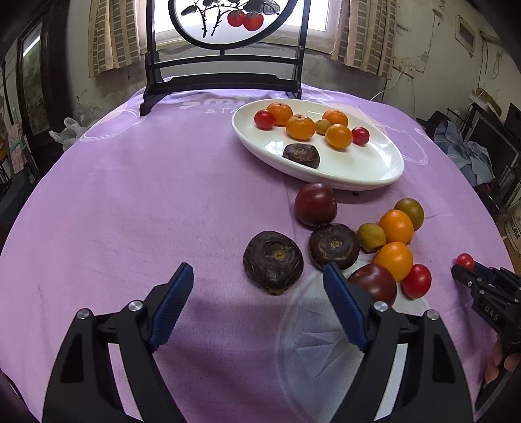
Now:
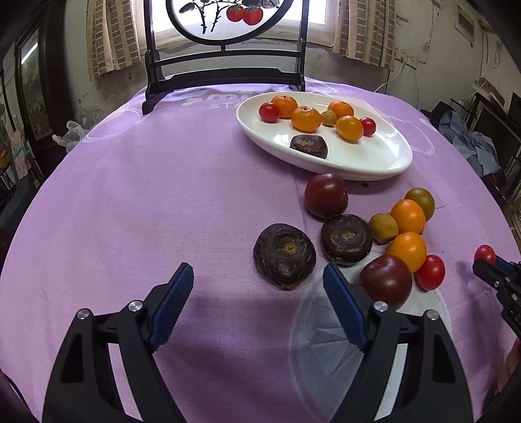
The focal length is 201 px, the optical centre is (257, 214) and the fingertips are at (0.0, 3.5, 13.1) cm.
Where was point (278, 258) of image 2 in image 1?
[267, 264]
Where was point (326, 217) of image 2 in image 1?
[315, 225]
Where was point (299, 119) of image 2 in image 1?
[294, 127]
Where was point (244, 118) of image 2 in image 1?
[239, 124]
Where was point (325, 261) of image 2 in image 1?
[313, 268]
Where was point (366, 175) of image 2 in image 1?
[356, 185]
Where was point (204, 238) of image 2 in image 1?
[198, 243]
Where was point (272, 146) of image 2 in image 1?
[264, 154]
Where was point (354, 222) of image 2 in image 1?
[341, 231]
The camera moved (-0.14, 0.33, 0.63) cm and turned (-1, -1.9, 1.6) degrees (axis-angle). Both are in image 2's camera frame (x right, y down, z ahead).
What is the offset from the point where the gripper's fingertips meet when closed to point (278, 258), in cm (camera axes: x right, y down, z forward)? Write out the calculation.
Same point in image 1: (267, 264)
Lens distortion: small
With the camera's turn undone = (267, 264) rotated by (1, 1.9, -1.6) degrees = (275, 260)
Parallax in x = 275 - 278 = -3 px, too small to triangulate
Depth: about 12.4 cm
Right of the camera = (x - centre x) * depth / focal length = (278 - 257) * 12.4 / 201 = 1.3 cm
Down from the camera = (y - centre y) * depth / focal length = (258 - 214) * 12.4 / 201 = 2.7 cm
From the fingertips = (right, down, depth) - fingertips = (1.3, 2.7, 12.4) - (0.0, 3.5, 13.1) = (1.3, -0.8, -0.7) cm
Between the fingers? yes
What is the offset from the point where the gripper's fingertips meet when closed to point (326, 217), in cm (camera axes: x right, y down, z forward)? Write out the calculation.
Same point in image 1: (315, 225)
Lens distortion: small
With the camera's turn undone = (315, 225) rotated by (1, 1.9, -1.6) degrees = (322, 220)
Parallax in x = 322 - 326 = -4 px, too small to triangulate
Depth: about 16.0 cm
Right of the camera: about 5.7 cm
Down from the camera: about 0.3 cm
From the fingertips = (right, down, depth) - fingertips = (5.7, 0.3, 16.0) - (0.0, 3.5, 13.1) = (5.7, -3.2, 2.9) cm
Between the fingers? no
